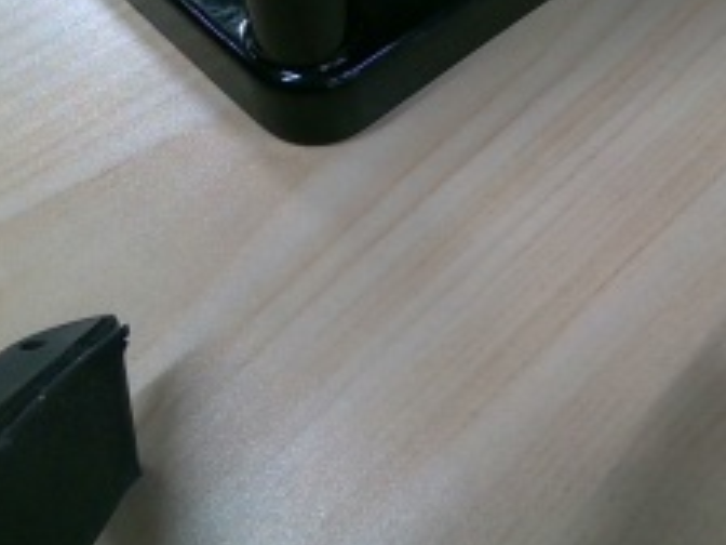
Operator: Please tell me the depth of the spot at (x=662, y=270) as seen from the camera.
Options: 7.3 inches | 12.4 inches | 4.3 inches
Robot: 4.3 inches
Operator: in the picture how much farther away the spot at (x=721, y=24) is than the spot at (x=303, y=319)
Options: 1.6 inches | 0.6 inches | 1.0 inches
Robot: 1.0 inches
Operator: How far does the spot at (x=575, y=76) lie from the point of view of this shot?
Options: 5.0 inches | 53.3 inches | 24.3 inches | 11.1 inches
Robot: 5.0 inches
